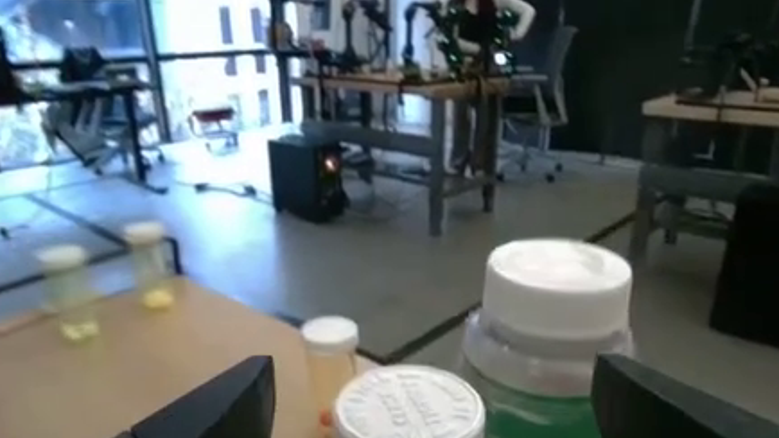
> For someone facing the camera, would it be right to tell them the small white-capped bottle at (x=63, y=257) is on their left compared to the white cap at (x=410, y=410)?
no
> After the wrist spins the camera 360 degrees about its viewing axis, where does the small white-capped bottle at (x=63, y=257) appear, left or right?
left
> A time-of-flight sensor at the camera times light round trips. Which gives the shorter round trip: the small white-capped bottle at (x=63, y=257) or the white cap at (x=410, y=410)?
the white cap
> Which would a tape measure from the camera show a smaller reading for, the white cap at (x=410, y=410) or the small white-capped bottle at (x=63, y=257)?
the white cap
